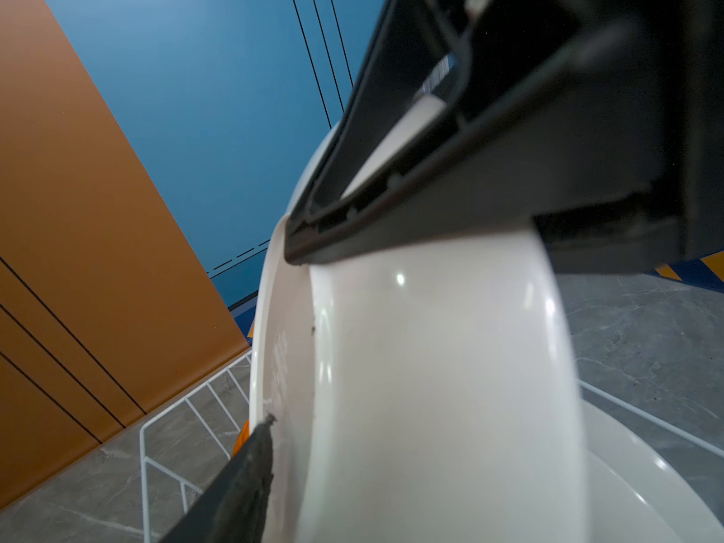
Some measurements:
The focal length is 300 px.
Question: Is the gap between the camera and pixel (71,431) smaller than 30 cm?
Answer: no

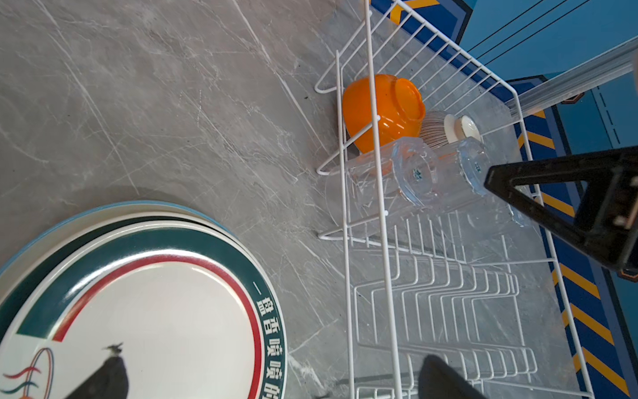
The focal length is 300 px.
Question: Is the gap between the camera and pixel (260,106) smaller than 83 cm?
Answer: yes

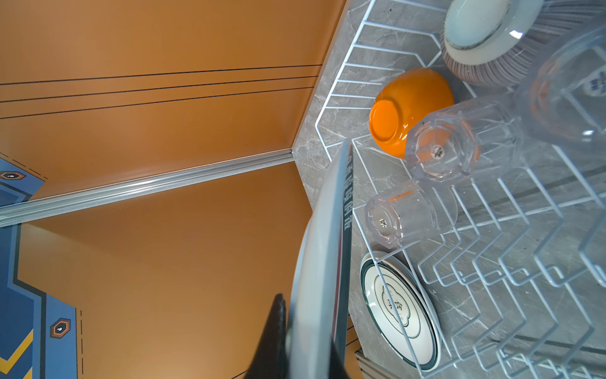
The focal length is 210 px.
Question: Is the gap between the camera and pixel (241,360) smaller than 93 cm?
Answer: yes

